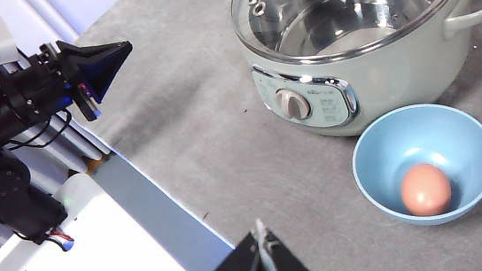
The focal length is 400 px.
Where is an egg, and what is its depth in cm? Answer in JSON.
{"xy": [427, 188], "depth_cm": 36.1}
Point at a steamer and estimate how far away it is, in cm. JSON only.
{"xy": [387, 76], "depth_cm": 36.3}
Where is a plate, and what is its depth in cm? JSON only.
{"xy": [387, 142], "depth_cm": 40.4}
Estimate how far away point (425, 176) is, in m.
0.368
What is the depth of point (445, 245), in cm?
36.7
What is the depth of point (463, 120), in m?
0.370
